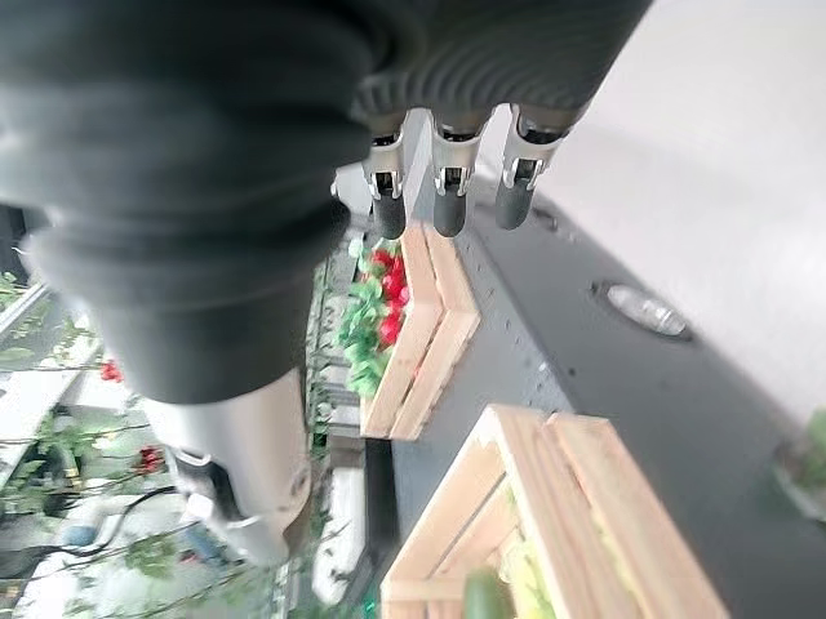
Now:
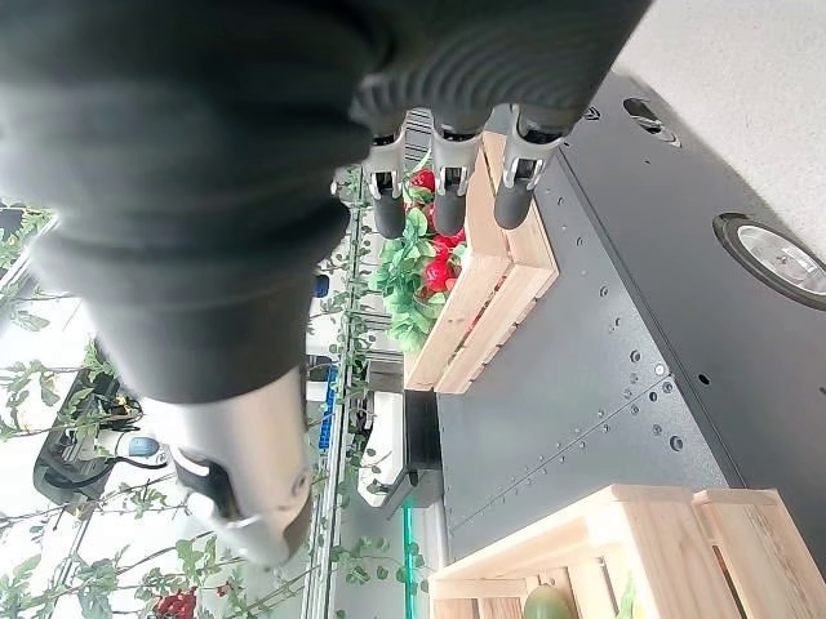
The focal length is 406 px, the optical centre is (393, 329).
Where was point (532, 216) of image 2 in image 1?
[461, 279]
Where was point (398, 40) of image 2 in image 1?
on the gripper
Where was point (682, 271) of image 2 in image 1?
[563, 310]
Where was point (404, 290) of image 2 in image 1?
[363, 344]
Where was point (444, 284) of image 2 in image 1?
[396, 336]
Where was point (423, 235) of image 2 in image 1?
[379, 298]
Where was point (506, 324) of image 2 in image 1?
[446, 365]
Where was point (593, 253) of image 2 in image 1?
[501, 298]
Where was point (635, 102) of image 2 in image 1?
[541, 211]
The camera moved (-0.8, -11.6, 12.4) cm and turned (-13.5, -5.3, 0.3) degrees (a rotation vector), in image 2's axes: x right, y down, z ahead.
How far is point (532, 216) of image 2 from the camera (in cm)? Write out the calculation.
Same point in image 1: (461, 279)
Lens distortion: small
With the camera's turn undone = (461, 279) rotated by (13.5, 5.3, -0.3) degrees = (505, 174)
Disparity in y = 174 - 216 = -42 px
Pixels from centre = 174 - 329 = -155 px
Depth = (focal length * move down - pixels from centre * move ahead) / disparity = (406 * (-11.6) - (-155) * 12.4) / (-42) = (-4709.6 - (-1922)) / (-42) = -2787.6 / (-42) = 66.4 cm
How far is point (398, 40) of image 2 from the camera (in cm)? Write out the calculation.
Same point in image 1: it moves with the camera, so can't triangulate
Depth ≈ 6.6 cm
